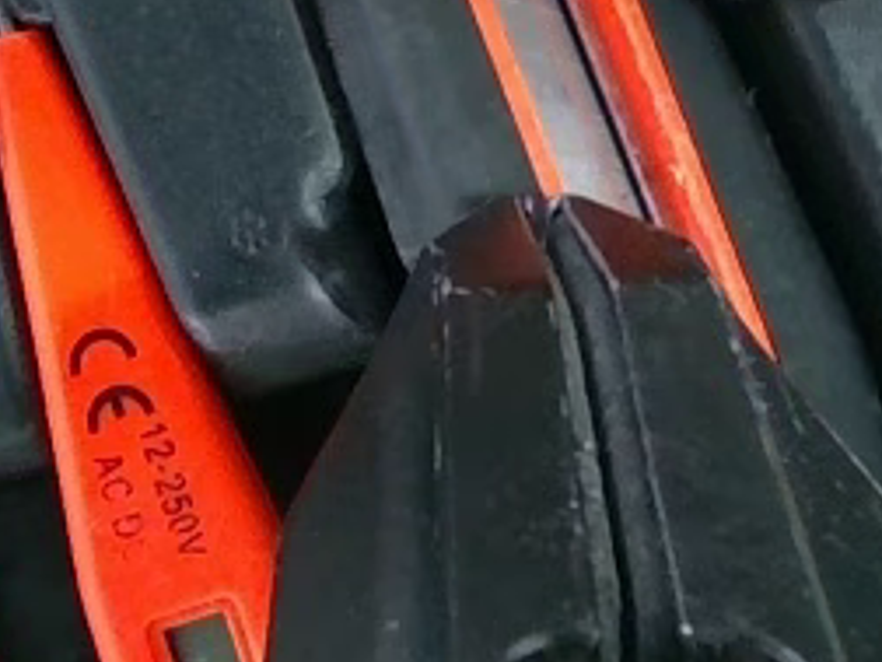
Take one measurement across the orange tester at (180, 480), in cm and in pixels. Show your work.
True span ≈ 1.5 cm
Edges: (64, 503), (254, 467)
Span in pixels = √((254 − 64)² + (503 − 467)²) = 193 px
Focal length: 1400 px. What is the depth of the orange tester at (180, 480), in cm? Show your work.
Distance from the camera = focal length × true span / span in pixels = 1400 × 1.5 / 193 = 10.9 cm
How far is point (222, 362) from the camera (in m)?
0.110
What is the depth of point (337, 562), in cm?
6.3
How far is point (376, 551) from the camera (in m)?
0.063
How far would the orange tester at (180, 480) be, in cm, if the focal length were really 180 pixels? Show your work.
Distance from the camera = focal length × true span / span in pixels = 180 × 1.5 / 193 = 1.4 cm
